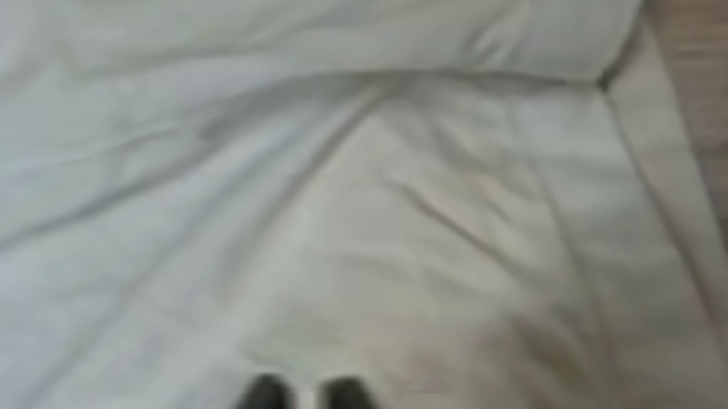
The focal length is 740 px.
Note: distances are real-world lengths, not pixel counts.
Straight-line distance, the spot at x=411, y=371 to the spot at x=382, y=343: 0.013m.
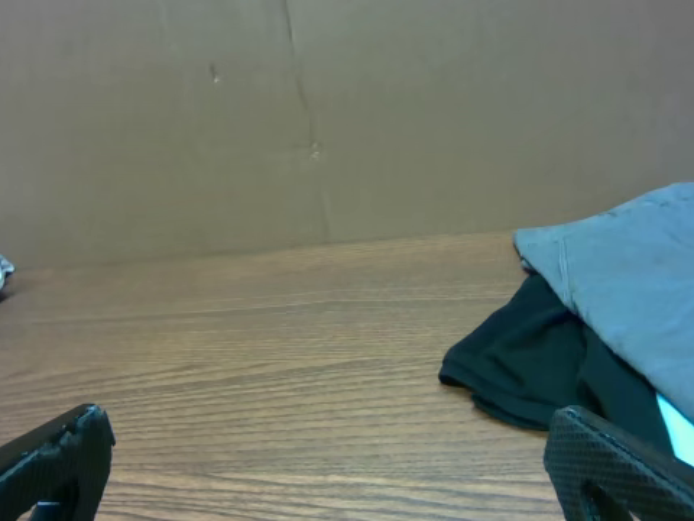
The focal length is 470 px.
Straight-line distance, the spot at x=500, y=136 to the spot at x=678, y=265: 0.236m.
